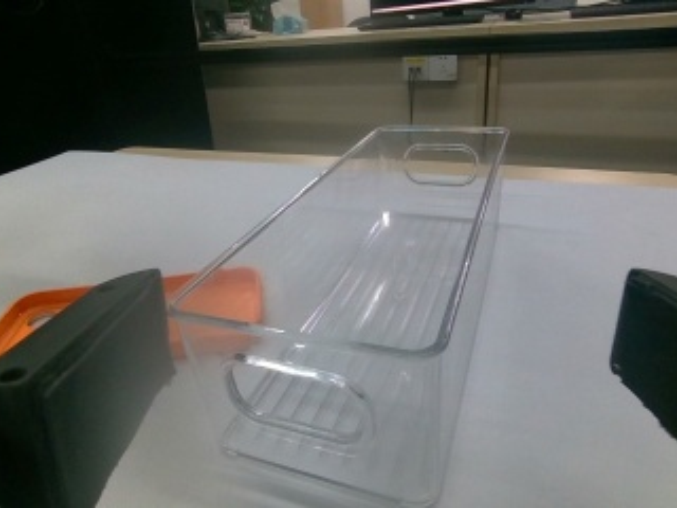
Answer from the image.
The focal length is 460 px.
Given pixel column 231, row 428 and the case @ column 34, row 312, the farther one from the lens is the case @ column 34, row 312.
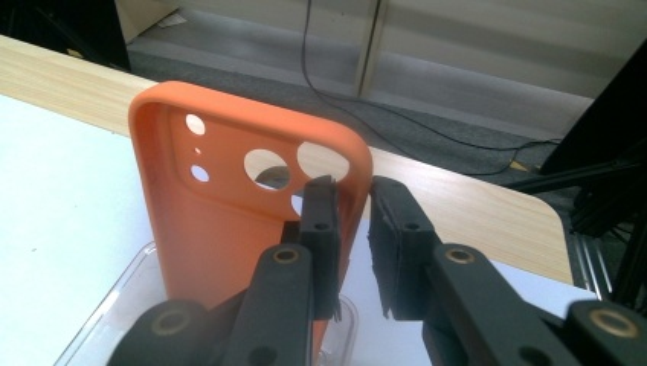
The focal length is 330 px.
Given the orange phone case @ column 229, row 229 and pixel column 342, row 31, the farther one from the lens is pixel column 342, row 31.
